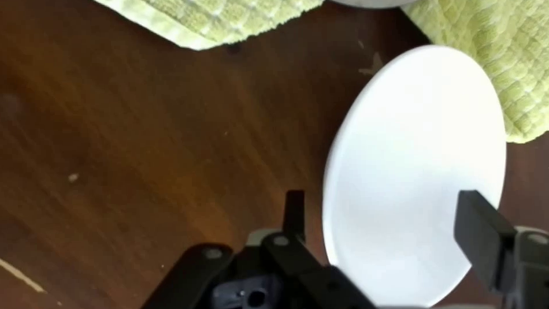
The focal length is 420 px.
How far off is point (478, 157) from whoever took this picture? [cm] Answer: Around 23.0 cm
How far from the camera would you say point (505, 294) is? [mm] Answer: Around 125 mm
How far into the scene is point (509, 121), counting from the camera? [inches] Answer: Around 10.1 in
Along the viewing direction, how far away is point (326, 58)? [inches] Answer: Around 7.7 in
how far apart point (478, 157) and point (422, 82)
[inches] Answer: Around 2.6 in
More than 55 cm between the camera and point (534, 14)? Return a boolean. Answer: False
